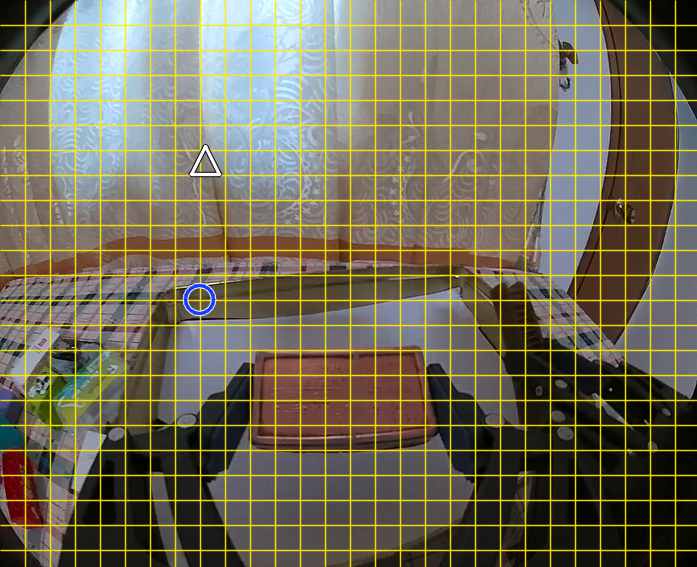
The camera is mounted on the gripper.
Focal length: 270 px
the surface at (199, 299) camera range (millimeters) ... 209
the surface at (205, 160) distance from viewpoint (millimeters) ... 232
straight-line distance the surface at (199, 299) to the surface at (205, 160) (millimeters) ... 152
